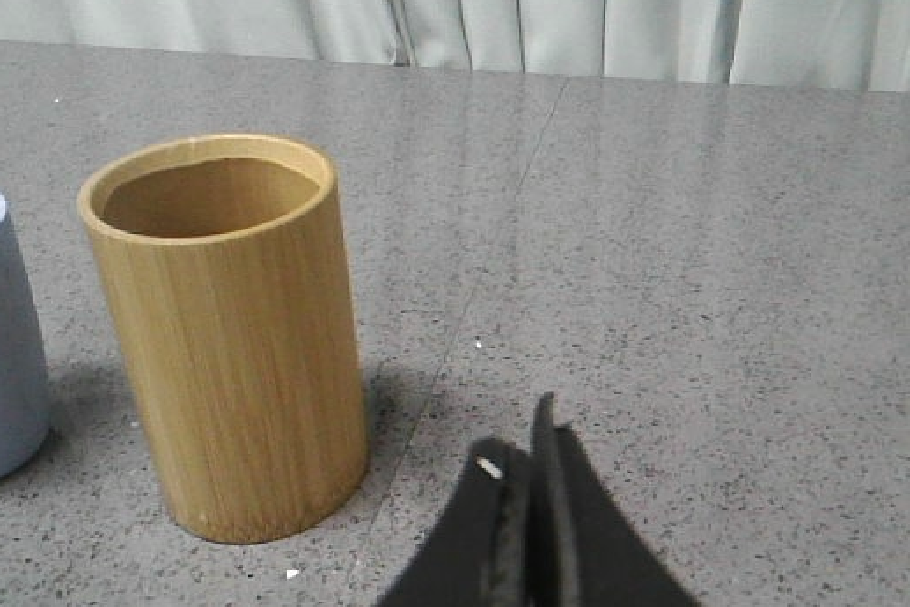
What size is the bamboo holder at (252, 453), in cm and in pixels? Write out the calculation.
True size ≈ 15.0 cm
Opposite edges: (191, 138), (306, 526)
Size in pixels = sqrt((306 - 191)^2 + (526 - 138)^2) = 405 px
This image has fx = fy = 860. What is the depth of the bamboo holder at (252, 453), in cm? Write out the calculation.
Distance = focal length * true size / size in pixels = 860 * 15.0 / 405 = 31.9 cm
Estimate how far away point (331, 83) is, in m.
0.750
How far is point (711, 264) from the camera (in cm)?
49.1
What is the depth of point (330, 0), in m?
0.788
